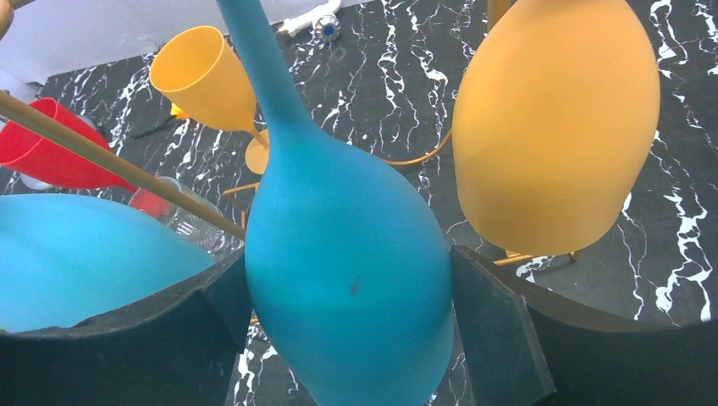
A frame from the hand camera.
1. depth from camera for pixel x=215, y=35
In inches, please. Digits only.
14.1
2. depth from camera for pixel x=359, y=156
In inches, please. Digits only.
4.0
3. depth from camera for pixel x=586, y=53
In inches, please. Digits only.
4.3
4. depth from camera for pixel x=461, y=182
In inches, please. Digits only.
6.9
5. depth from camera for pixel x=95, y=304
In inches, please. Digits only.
6.3
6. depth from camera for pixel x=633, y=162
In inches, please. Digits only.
5.2
